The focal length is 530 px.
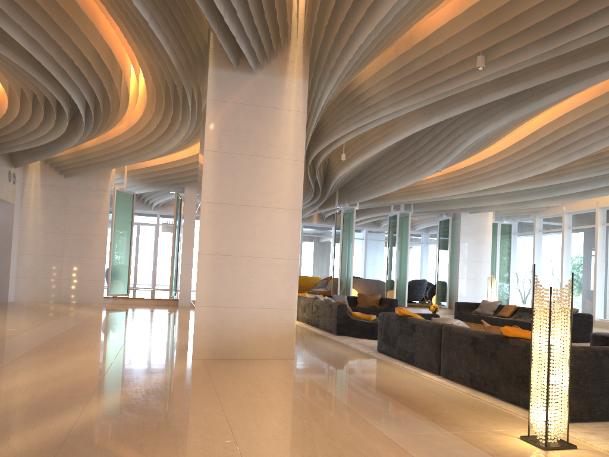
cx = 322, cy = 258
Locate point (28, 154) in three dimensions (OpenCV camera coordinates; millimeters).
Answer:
(-7158, -2545, 12844)

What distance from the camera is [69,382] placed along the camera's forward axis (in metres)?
4.66

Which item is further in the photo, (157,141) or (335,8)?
(157,141)

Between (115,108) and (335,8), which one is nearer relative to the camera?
(335,8)

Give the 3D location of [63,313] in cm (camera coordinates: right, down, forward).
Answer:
(-565, 118, 1148)

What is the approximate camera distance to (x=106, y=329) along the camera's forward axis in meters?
8.78

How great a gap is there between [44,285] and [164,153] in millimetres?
5910

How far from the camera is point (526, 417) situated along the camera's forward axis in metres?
4.17

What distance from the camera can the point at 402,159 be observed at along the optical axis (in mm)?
12080

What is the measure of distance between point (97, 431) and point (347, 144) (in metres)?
8.78

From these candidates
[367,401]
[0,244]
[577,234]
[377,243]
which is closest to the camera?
[367,401]

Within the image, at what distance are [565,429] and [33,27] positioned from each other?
660 cm

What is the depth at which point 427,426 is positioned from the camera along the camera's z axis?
12.4ft

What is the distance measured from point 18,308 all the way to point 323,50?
9.68m

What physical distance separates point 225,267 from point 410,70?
350cm

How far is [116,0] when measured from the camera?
5.48 m

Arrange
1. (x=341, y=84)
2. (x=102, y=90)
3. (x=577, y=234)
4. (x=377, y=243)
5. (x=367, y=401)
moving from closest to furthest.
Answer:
(x=367, y=401), (x=341, y=84), (x=102, y=90), (x=577, y=234), (x=377, y=243)

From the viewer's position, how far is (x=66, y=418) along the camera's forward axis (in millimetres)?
3567

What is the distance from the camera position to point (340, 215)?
17508 millimetres

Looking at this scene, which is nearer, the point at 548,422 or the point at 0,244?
the point at 548,422

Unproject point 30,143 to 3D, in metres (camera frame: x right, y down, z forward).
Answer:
(-6.25, -2.47, 11.26)

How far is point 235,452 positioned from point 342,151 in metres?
9.45

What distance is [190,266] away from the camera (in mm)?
15579
